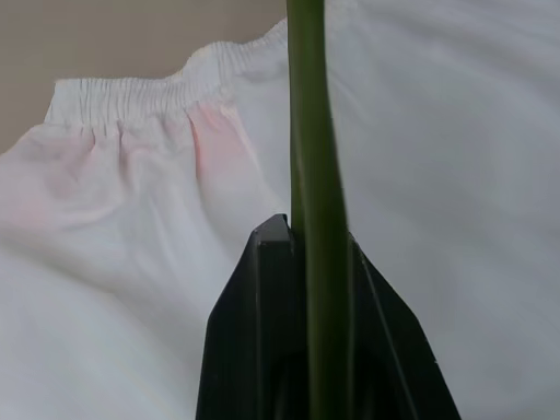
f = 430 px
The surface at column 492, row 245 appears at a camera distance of 17.3 centimetres.
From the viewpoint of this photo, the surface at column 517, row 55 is 17.8 centimetres away.
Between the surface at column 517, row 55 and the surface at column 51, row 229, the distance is 22.8 centimetres.
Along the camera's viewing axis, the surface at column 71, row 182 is 21.9 centimetres out.
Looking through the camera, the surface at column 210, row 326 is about 6.6 centimetres away.
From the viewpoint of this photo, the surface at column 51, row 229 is 21.6 centimetres away.
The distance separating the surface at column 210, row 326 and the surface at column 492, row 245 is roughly 14.1 centimetres.
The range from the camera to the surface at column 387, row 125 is 18.9 centimetres.
